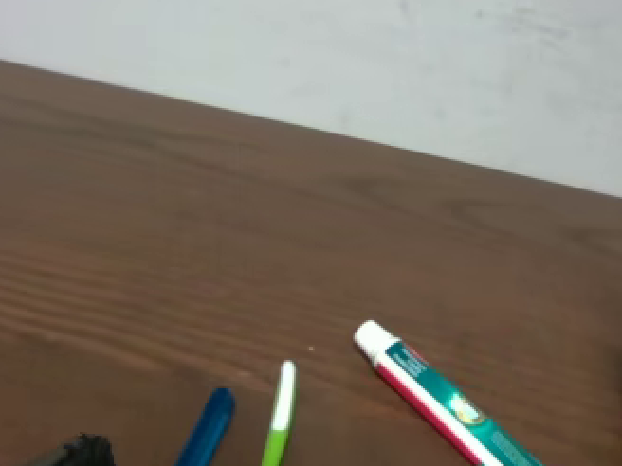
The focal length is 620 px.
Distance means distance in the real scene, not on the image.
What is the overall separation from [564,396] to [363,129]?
34.7 centimetres

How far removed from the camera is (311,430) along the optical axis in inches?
11.95

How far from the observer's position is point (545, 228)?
1.681 feet

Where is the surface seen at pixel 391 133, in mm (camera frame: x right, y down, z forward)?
(81, -98, 605)

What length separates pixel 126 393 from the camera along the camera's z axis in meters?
0.312

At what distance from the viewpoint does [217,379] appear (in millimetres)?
327

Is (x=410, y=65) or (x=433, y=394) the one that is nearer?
(x=433, y=394)

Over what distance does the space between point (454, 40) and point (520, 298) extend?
0.254m

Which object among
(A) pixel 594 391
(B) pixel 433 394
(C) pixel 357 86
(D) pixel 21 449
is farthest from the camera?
(C) pixel 357 86

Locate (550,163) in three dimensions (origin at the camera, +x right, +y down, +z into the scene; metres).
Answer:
(0.238, -0.069, 0.586)

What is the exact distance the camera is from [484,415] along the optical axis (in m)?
0.300

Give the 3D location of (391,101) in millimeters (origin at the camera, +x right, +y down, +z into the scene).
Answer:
(79, -126, 588)

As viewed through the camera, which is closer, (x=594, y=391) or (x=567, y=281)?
(x=594, y=391)

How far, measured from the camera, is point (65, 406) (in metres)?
0.302

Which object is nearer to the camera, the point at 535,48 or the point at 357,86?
the point at 535,48

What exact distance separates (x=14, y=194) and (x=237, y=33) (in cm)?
24.9

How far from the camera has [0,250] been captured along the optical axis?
395 mm

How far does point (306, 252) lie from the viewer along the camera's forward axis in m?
0.436

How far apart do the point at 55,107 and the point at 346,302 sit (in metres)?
0.341

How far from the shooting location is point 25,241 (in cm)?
40.7

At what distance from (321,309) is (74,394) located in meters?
0.144

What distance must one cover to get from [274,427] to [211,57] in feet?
1.351

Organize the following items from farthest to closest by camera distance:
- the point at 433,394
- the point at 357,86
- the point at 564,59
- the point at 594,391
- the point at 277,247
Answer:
the point at 357,86, the point at 564,59, the point at 277,247, the point at 594,391, the point at 433,394
